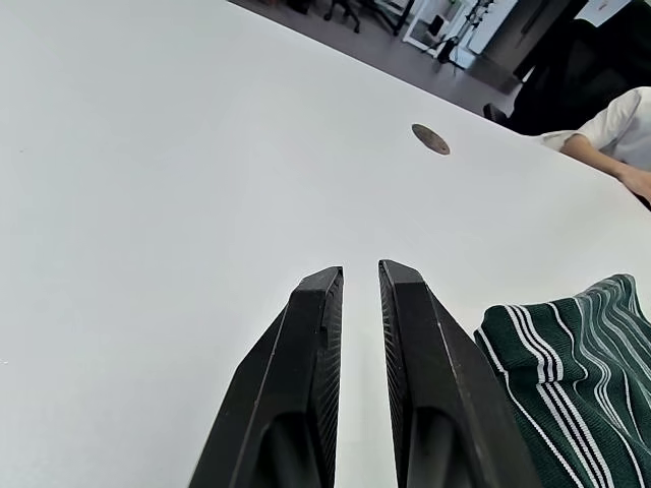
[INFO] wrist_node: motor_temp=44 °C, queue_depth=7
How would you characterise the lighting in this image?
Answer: The scene is brightly lit, and the tabletop appears pale and evenly illuminated.
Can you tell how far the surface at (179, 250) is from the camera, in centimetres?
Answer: 16.0
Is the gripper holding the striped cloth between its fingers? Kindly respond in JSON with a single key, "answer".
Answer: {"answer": "no"}
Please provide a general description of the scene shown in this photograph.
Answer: Two black gripper fingers extend over a largely empty white table, with a dark green, white-striped cloth lying at the right. A person in a light-coloured top is partly visible at the upper right, and a grey floor with some furniture can be seen beyond the table.
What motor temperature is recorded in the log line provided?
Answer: 44 °C
